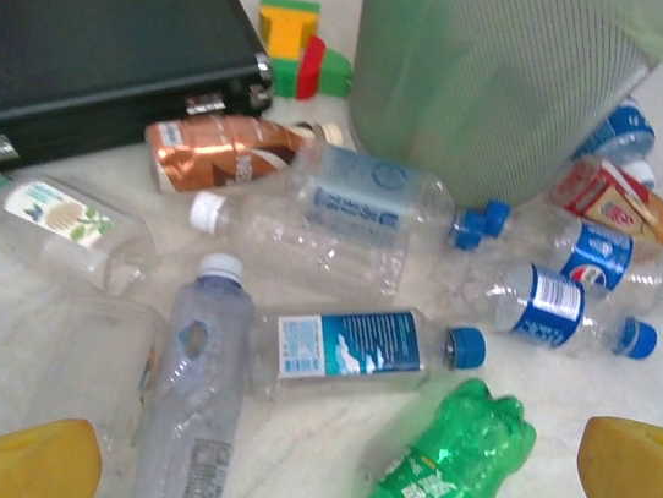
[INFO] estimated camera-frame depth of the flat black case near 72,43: 40.0 centimeters
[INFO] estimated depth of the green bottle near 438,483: 26.5 centimeters
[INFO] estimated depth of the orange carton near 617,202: 39.0 centimeters
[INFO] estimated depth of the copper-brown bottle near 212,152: 37.4 centimeters
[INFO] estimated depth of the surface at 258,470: 31.2 centimeters
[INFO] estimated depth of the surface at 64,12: 41.7 centimeters
